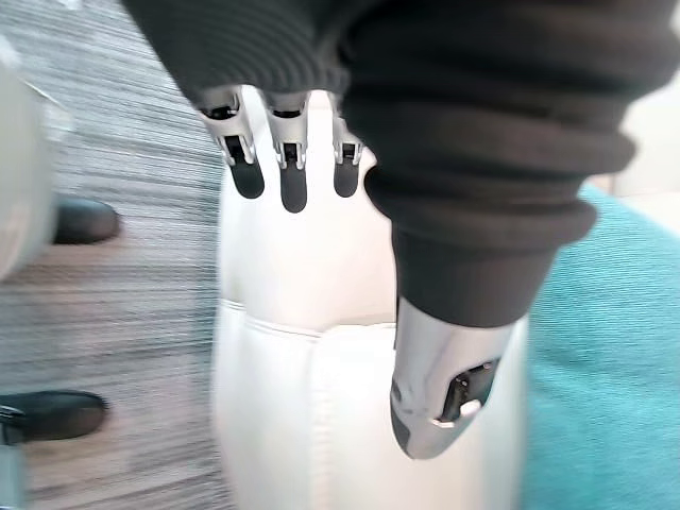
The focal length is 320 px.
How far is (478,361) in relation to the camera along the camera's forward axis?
0.226 feet

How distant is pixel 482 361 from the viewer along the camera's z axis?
0.069 m

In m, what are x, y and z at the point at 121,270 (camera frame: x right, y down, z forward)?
(-0.344, 0.007, 0.493)

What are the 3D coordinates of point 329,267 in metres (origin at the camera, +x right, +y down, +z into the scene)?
(-0.014, 0.001, 0.249)

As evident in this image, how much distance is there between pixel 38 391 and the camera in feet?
1.461

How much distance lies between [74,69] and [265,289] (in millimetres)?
480

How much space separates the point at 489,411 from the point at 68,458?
0.584 metres

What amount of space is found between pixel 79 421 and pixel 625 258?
63.1cm

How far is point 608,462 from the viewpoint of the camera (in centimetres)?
16.4

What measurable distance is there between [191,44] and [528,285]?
8.2 centimetres

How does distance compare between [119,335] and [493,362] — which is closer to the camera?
[493,362]

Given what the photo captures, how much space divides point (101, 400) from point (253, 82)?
1.877 feet

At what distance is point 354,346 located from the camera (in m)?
0.226

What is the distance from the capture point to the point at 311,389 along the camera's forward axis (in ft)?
0.762

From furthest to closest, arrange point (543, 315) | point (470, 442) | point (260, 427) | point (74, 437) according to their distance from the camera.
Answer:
point (74, 437)
point (260, 427)
point (543, 315)
point (470, 442)

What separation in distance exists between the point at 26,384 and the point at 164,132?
0.412 metres

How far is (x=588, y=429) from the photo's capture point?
0.176 meters

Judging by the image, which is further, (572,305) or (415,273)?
(572,305)

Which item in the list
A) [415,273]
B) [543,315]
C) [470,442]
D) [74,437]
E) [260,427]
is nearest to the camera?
[415,273]

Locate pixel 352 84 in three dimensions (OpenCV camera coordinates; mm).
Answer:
(1, -34, 61)

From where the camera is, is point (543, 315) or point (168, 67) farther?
point (543, 315)

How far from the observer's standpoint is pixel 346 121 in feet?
0.213

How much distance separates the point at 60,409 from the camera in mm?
440
